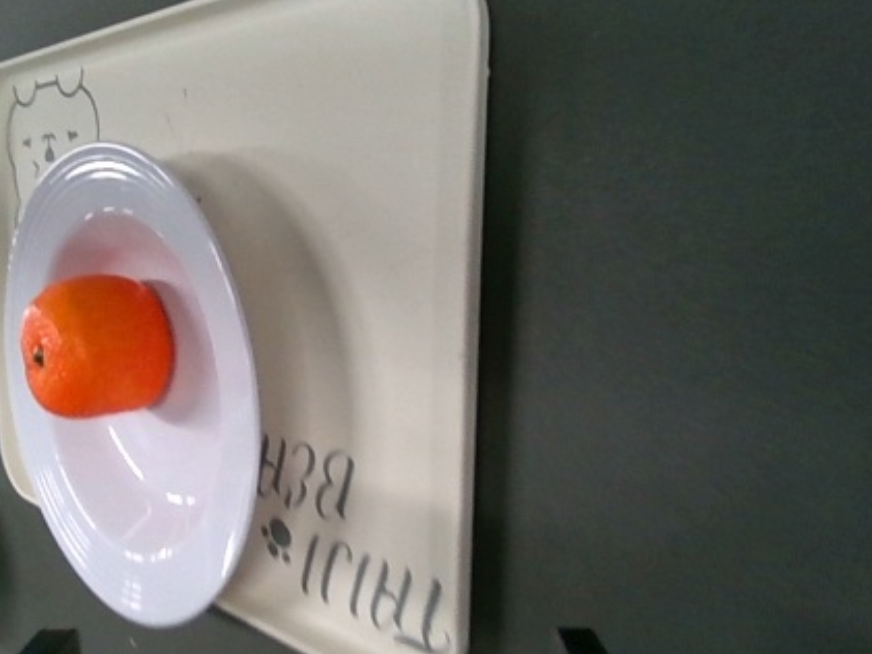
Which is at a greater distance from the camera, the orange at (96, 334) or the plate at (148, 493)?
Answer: Of the orange at (96, 334) and the plate at (148, 493), the more distant from the viewpoint is the plate.
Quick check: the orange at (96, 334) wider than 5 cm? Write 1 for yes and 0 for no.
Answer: 1
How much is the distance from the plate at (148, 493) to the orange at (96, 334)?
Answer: The direct distance between the plate at (148, 493) and the orange at (96, 334) works out to 106 mm.
